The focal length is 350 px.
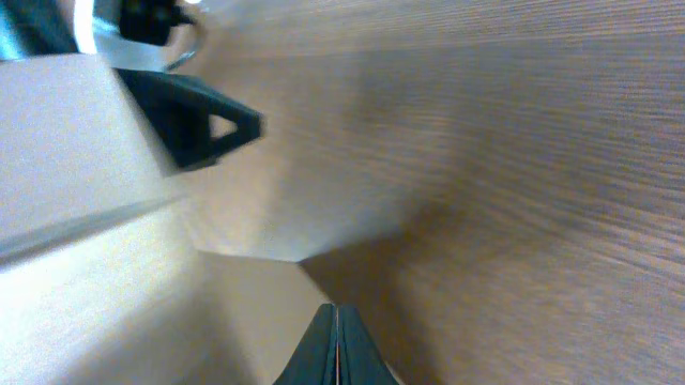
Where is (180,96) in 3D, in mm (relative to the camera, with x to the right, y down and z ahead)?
(-95, -57, 206)

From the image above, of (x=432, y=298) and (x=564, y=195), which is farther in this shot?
(x=432, y=298)

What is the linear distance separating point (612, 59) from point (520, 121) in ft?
0.159

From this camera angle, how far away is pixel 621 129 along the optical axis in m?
0.160

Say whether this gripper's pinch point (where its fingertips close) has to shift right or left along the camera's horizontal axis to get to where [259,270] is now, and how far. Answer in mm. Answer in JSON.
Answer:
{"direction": "left", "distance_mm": 81}

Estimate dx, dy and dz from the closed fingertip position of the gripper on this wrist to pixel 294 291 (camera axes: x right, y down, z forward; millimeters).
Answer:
(-39, 53, 210)

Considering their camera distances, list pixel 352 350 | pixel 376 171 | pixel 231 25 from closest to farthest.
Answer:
pixel 352 350, pixel 376 171, pixel 231 25

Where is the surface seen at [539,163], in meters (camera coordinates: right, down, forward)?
(0.106, -0.015, 0.183)

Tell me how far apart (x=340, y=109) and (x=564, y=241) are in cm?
20.9

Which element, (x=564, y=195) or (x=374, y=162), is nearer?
(x=564, y=195)

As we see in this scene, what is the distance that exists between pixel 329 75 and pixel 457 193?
0.192 metres

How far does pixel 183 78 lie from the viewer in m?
0.221

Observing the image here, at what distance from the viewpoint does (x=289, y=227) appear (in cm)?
33.6

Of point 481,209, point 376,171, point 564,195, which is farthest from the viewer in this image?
point 376,171

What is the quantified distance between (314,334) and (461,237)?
0.154 metres

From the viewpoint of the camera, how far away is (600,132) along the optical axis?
0.545ft

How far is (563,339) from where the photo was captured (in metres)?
0.159

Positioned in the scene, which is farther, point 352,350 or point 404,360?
point 404,360

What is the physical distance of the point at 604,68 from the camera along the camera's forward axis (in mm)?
171

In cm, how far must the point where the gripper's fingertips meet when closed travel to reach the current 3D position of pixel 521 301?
12.5

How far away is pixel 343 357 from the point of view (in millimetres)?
67

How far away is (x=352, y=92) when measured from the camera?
0.310 meters

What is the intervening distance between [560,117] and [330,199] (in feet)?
0.586

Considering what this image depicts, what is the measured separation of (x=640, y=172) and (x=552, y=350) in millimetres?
90

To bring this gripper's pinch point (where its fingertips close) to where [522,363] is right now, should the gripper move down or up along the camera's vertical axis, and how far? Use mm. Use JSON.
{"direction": "down", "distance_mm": 50}

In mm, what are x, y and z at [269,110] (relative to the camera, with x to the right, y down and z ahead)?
(-84, -97, 418)

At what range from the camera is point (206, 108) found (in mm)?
209
